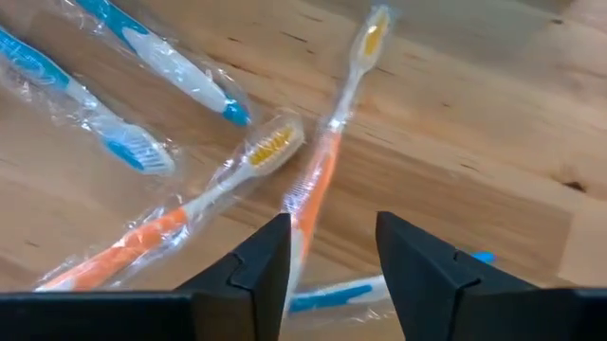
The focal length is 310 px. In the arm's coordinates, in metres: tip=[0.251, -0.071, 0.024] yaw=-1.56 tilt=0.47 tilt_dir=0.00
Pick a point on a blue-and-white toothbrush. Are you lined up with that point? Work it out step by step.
Blue-and-white toothbrush: pixel (365, 290)
Where the gripper would land: (332, 218)
Offset right in the picture ~ 0.016 m
Offset up in the picture ~ -0.033 m
Picture right, in the arm's axes = (cos(yaw), sin(yaw)) = (cos(-1.56), sin(-1.56)) = (0.011, -1.000)
Picture up, in the arm's axes = (-sin(yaw), cos(yaw)) = (1.000, 0.011)
Move = offset right * picture right + offset up * picture up = 0.016 * (0.011, -1.000) + (-0.033) * (1.000, 0.011) = (-0.033, -0.016) m
Target = tip + move = (0.251, -0.071) + (-0.033, -0.016) = (0.218, -0.087) m
Length of the move = sqrt((-0.033)**2 + (-0.016)**2) = 0.037 m
Lined up (within 0.02 m)? 0.037 >= 0.02, so no
